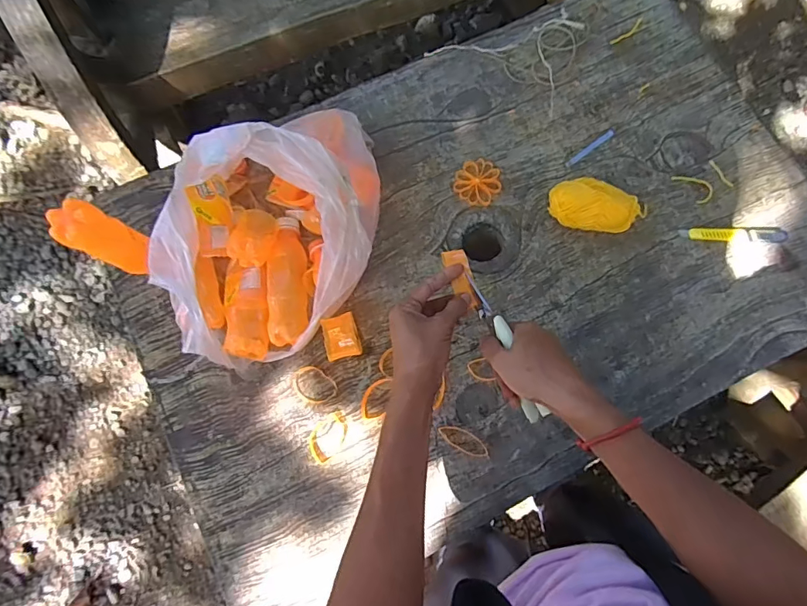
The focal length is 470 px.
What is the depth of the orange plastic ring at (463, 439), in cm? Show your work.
Edge pixels: (438, 427), (488, 455)
Actual size parallel to the image plane: about 7.0 cm
Apparent size = sqrt((488 - 438)^2 + (455 - 427)^2) = 57 px
Distance from the camera = focal length * actual size / apparent size = 470 * 7.0 / 57 = 57.7 cm
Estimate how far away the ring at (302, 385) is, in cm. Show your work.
Edge pixels: (292, 387), (338, 387)
Actual size parallel to the image plane: about 5.8 cm
Apparent size = 338 - 292 = 46 px
Distance from the camera = focal length * actual size / apparent size = 470 * 5.8 / 46 = 59.3 cm
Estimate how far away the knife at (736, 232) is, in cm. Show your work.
Edge pixels: (678, 235), (787, 235)
Actual size parallel to the image plane: about 14.8 cm
Apparent size = 787 - 678 = 109 px
Distance from the camera = focal length * actual size / apparent size = 470 * 14.8 / 109 = 63.8 cm
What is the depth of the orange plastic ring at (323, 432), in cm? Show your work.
Edge pixels: (346, 418), (310, 455)
Actual size parallel to the image plane: about 6.3 cm
Apparent size = sqrt((346 - 310)^2 + (455 - 418)^2) = 52 px
Distance from the camera = focal length * actual size / apparent size = 470 * 6.3 / 52 = 56.9 cm
